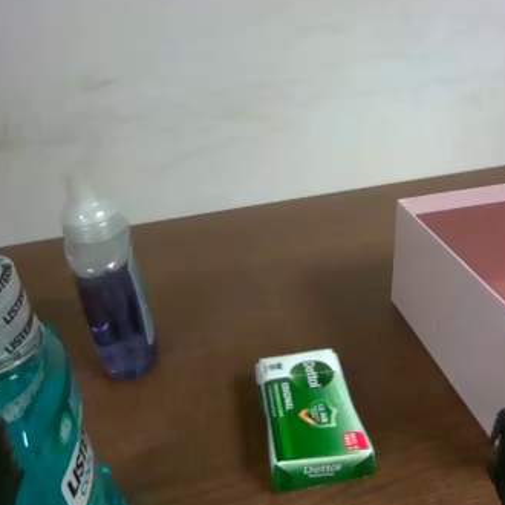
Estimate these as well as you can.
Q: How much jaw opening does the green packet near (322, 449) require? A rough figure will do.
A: 52 millimeters
